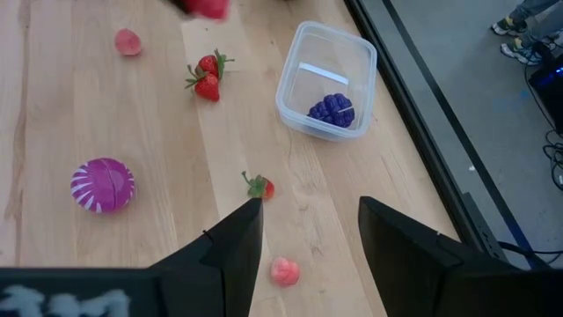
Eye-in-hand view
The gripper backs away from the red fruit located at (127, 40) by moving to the right.
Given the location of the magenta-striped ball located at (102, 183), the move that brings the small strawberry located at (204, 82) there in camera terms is 0.073 metres to the left, 0.122 metres down and 0.092 metres back.
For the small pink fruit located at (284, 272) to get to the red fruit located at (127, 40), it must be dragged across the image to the left.
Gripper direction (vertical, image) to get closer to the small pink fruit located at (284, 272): down.
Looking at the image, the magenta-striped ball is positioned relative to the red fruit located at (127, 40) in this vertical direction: down.
